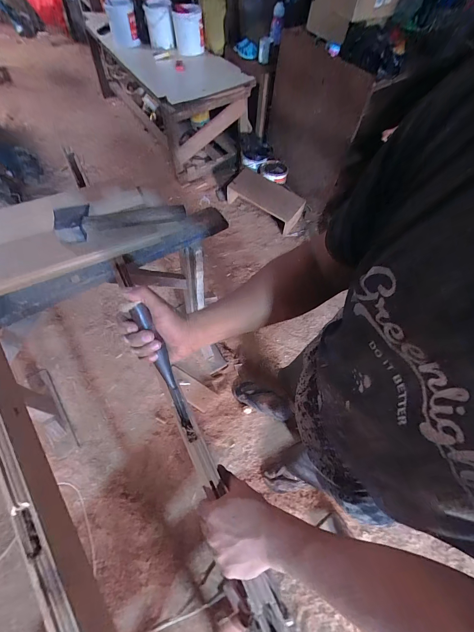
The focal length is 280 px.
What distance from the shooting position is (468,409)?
18.7cm

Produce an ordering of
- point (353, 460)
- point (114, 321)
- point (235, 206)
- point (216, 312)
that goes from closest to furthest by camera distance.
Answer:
point (353, 460), point (216, 312), point (114, 321), point (235, 206)

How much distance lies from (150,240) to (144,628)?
1.296 m

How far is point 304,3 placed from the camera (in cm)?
140.9

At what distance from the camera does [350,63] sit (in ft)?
3.547

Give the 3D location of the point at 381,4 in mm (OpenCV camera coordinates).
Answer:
(517, -1112, 1011)

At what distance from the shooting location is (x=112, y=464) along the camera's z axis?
120.4 cm

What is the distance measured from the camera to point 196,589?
102.1cm

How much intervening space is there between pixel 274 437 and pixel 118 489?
68.8 centimetres

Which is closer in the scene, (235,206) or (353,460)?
(353,460)

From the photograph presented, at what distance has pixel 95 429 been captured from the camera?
1.257 metres

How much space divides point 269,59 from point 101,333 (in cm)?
163.4

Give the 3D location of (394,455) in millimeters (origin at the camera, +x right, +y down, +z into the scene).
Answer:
(145, 128, 261)

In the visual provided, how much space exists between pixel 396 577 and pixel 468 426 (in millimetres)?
229

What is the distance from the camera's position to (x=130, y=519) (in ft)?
3.710

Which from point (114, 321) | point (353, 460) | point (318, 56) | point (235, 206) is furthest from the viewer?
point (235, 206)

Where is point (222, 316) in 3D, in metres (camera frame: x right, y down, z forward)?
(-0.024, 0.000, 0.458)

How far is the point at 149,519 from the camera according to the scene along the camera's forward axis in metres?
1.132

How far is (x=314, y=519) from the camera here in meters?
1.153

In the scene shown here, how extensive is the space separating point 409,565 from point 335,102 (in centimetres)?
151.8

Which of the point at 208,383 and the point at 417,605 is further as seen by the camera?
the point at 208,383

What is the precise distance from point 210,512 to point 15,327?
0.646 metres

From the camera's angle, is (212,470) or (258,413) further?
(258,413)
